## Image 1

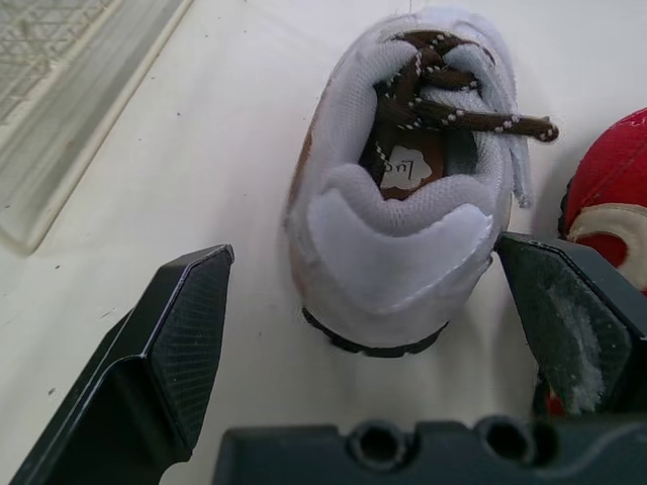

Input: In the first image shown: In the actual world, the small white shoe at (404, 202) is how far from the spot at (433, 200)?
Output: My estimate is 0.006 m.
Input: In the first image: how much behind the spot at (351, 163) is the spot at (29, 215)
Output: 0.053 m.
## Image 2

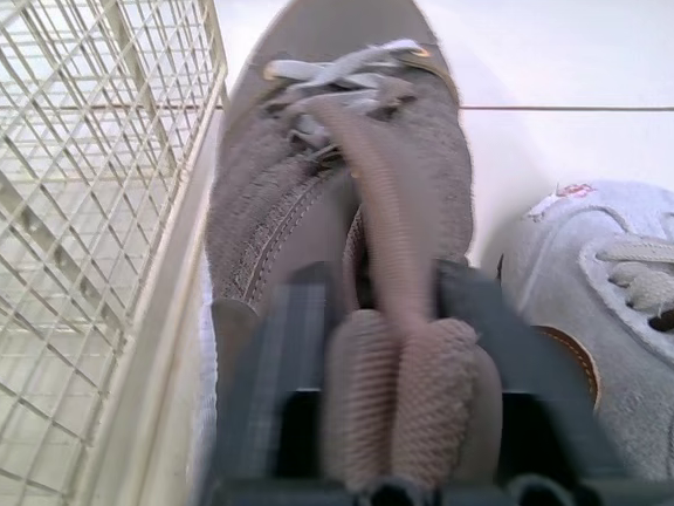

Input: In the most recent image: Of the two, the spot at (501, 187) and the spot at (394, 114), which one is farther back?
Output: The spot at (501, 187) is deeper.
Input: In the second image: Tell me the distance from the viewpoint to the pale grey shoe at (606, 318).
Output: Its depth is about 0.130 m.
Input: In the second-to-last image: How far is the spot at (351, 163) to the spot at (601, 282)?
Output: approx 0.052 m
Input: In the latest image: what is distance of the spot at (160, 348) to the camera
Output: Depth: 0.154 m.
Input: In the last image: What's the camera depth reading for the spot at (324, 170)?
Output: Roughly 0.115 m from the viewpoint.
